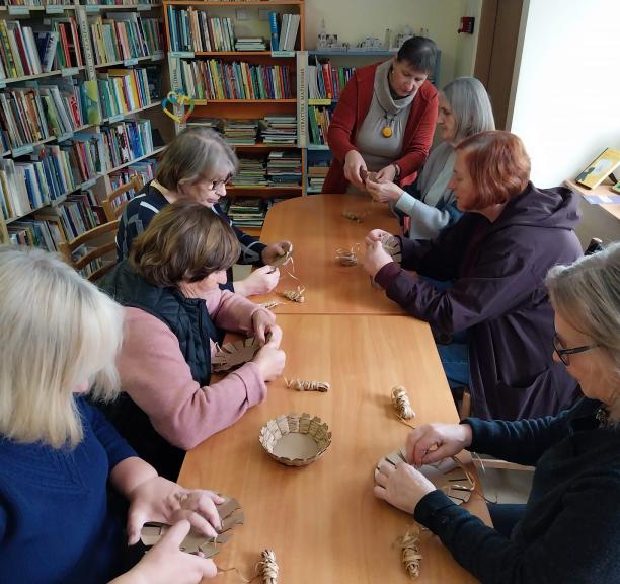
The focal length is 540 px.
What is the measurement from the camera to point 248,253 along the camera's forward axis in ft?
7.12

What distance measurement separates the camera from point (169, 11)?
4.14 meters

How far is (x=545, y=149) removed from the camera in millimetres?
2957

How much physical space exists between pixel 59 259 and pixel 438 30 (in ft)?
13.4

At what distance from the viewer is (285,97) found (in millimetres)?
4379

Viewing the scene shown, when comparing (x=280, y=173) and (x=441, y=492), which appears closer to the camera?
(x=441, y=492)

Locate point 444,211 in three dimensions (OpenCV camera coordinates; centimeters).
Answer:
(56, -33, 222)

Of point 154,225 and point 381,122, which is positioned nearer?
point 154,225

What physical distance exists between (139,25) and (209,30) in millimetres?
521

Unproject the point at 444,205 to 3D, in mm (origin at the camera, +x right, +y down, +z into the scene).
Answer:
(563, -363, 2248)

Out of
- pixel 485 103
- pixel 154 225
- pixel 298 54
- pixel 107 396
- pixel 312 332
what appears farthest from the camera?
pixel 298 54

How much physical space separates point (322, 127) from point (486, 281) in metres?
3.15

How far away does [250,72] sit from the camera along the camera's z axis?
14.1 ft

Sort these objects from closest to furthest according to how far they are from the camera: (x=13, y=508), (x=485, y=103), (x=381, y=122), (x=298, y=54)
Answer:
(x=13, y=508) < (x=485, y=103) < (x=381, y=122) < (x=298, y=54)

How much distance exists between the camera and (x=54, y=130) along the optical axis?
3.28 m

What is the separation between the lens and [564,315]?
91 centimetres

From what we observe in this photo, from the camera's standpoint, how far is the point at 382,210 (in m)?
2.67

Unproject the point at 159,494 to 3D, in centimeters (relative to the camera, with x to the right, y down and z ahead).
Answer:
(-30, 40, 107)

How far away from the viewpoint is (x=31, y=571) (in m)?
0.90

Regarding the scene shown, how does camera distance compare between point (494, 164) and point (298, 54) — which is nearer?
point (494, 164)

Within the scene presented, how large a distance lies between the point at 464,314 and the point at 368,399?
0.48 meters

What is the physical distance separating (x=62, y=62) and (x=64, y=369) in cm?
316

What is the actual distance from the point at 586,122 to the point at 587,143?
0.12 meters
